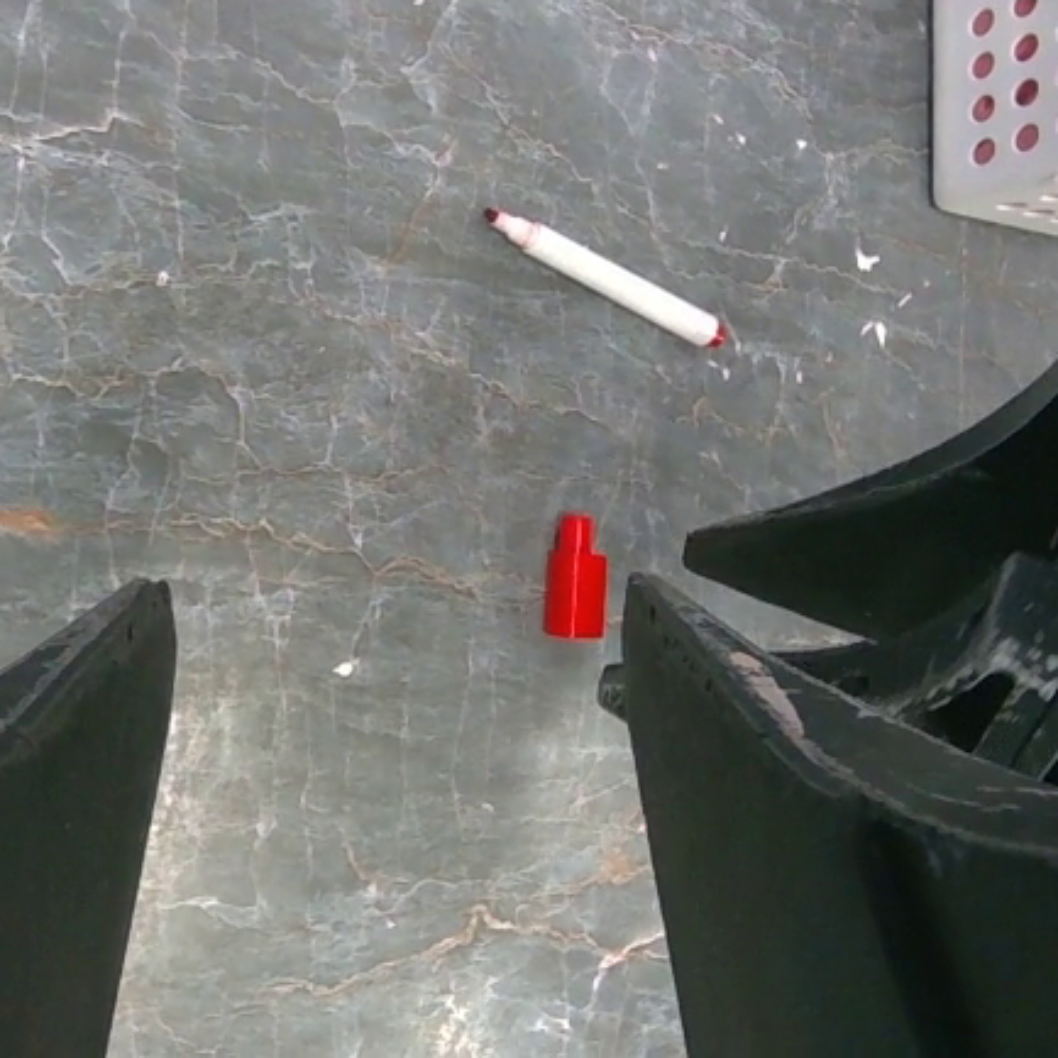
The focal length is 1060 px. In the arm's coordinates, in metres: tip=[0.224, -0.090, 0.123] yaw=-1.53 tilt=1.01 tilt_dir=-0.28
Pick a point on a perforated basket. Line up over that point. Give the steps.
Perforated basket: pixel (1051, 62)
Where the gripper would land: (180, 576)
Offset right in the image ≈ 0.259 m
Offset up in the image ≈ 0.156 m
Image right, in the arm's axes = (cos(yaw), sin(yaw)) = (cos(-1.53), sin(-1.53)) = (0.041, -0.999)
Image up, in the arm's axes = (-sin(yaw), cos(yaw)) = (0.999, 0.041)
Move = offset right × image right + offset up × image up = 0.259 × (0.041, -0.999) + 0.156 × (0.999, 0.041) = (0.166, -0.252) m
New position = tip + move = (0.224, -0.090) + (0.166, -0.252) = (0.390, -0.342) m
Length of the move = √(0.166² + (-0.252)²) = 0.302 m
Lined up before moving (within 0.02 m)? 0.302 ≥ 0.02, so no
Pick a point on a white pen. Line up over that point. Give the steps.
White pen: pixel (597, 274)
Where the gripper would land: (180, 576)
Offset right in the image ≈ 0.115 m
Offset up in the image ≈ 0.082 m
Image right, in the arm's axes = (cos(yaw), sin(yaw)) = (cos(-1.53), sin(-1.53)) = (0.041, -0.999)
Image up, in the arm's axes = (-sin(yaw), cos(yaw)) = (0.999, 0.041)
Move = offset right × image right + offset up × image up = 0.115 × (0.041, -0.999) + 0.082 × (0.999, 0.041) = (0.087, -0.112) m
New position = tip + move = (0.224, -0.090) + (0.087, -0.112) = (0.311, -0.202) m
Length of the move = √(0.087² + (-0.112)²) = 0.142 m
Lined up before moving (within 0.02 m)? 0.142 ≥ 0.02, so no
